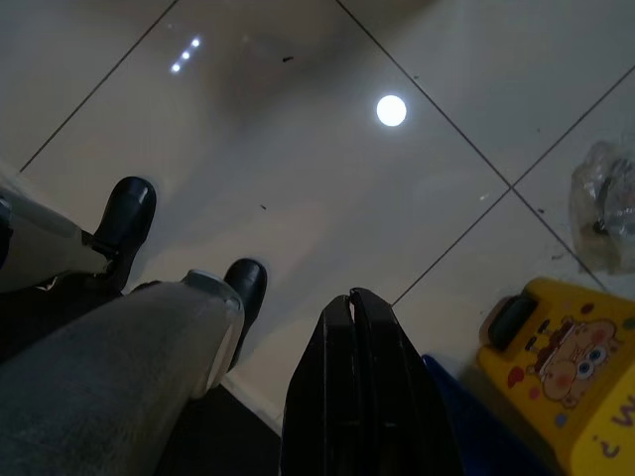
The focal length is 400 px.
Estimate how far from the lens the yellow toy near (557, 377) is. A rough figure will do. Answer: approx. 50 centimeters
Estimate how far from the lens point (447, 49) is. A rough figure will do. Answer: approx. 62 centimeters
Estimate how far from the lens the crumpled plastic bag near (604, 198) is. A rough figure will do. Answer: approx. 63 centimeters
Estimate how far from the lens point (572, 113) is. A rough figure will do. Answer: approx. 64 centimeters
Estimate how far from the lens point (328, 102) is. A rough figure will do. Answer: approx. 63 centimeters
